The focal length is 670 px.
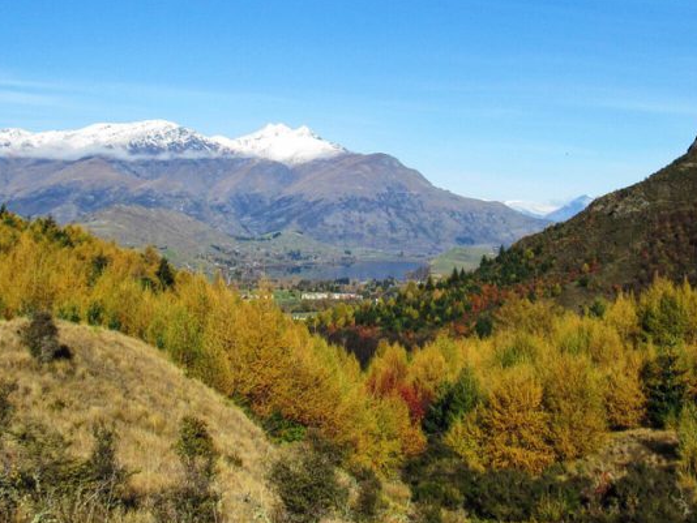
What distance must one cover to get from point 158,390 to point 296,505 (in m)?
29.6

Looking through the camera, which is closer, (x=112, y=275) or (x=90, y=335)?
(x=90, y=335)

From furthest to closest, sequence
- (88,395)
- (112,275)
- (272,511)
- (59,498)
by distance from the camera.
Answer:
(112,275) → (88,395) → (272,511) → (59,498)

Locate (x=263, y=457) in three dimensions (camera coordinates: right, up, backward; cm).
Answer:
(-402, -908, -3321)

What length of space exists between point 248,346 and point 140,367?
8.63m

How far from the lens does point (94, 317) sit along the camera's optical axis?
2509 inches

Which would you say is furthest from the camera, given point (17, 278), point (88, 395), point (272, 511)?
point (17, 278)

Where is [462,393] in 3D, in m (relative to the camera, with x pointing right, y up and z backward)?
(9.66, -10.89, -58.54)

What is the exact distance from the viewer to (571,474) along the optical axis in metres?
48.2

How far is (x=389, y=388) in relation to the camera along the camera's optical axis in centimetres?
6984

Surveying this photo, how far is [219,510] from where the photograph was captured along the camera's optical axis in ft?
38.8

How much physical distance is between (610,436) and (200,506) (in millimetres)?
45940

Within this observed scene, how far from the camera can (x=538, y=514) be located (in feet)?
146

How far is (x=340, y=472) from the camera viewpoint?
36352mm

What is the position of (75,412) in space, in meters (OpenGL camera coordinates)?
(-11.78, -6.39, -30.18)

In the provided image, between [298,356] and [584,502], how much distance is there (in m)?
22.0

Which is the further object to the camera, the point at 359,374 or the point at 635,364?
the point at 359,374

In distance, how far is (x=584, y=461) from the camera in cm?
4939

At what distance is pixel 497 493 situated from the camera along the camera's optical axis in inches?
1833

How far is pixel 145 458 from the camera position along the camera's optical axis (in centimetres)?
2248

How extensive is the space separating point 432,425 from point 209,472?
155 feet

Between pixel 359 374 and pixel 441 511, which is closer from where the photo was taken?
pixel 441 511

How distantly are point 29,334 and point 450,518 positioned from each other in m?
27.1
